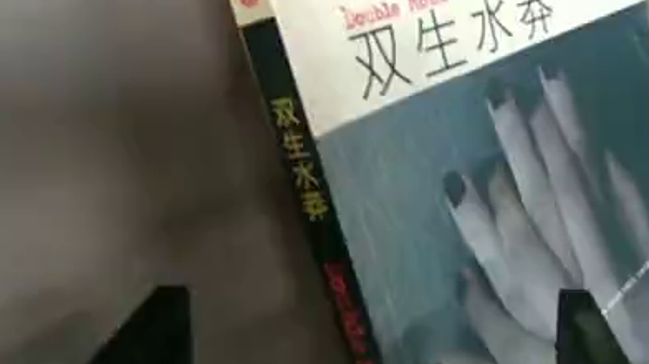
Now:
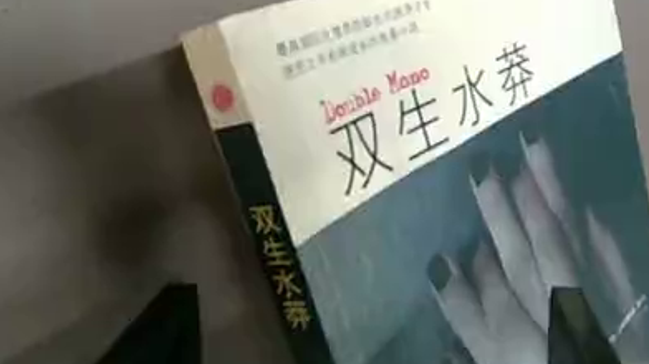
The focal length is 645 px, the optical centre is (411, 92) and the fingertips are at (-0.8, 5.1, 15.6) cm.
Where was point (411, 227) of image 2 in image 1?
[428, 139]
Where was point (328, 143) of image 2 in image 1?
[348, 47]
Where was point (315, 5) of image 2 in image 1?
out of view
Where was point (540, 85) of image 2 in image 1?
[560, 23]
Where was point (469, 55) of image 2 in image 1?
out of view
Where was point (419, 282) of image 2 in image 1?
[435, 193]
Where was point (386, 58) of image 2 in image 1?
out of view
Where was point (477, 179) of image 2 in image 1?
[494, 104]
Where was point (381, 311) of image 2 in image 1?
[397, 213]
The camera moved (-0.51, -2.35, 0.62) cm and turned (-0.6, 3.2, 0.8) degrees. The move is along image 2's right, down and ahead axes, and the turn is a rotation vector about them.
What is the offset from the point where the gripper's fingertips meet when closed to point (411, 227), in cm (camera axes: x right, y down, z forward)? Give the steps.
Match in image 1: (428, 139)
Lens distortion: small
With the camera's turn undone = (428, 139) rotated by (0.6, -3.2, -0.8) degrees = (393, 132)
Parallax in y = 132 - 227 = -95 px
Pixels from centre = 132 - 92 = 40 px
Depth = (focal length × move down - pixels from centre × move ahead) / parallax = (645 × (-2.35) - 40 × 0.62) / (-95) = (-1515.75 - 24.8) / (-95) = -1540.55 / (-95) = 16.2 cm
Right of the camera = (x - centre x) × depth / focal length = (411 - 411) × 16.2 / 645 = 0.0 cm
Down from the camera = (y - centre y) × depth / focal length = (227 - 92) × 16.2 / 645 = 3.4 cm
From the fingertips = (right, down, depth) - fingertips = (0.0, 3.4, 16.2) - (-0.8, 5.1, 15.6) = (0.8, -1.7, 0.6) cm
Between the fingers? maybe
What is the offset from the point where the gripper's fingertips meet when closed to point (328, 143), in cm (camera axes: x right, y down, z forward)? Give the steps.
Match in image 1: (348, 47)
Lens distortion: small
With the camera's turn undone = (348, 47) rotated by (0.6, -3.2, -0.8) degrees = (311, 41)
Parallax in y = 41 - 143 = -102 px
Pixels from centre = 41 - 92 = -51 px
Depth = (focal length × move down - pixels from centre × move ahead) / parallax = (645 × (-2.35) - (-51) × 0.62) / (-102) = (-1515.75 - (-31.62)) / (-102) = -1484.13 / (-102) = 14.6 cm
Right of the camera = (x - centre x) × depth / focal length = (328 - 411) × 14.6 / 645 = -1.9 cm
Down from the camera = (y - centre y) × depth / focal length = (143 - 92) × 14.6 / 645 = 1.2 cm
From the fingertips = (right, down, depth) - fingertips = (-1.9, 1.2, 14.6) - (-0.8, 5.1, 15.6) = (-1.1, -3.9, -1.0) cm
Between the fingers? no
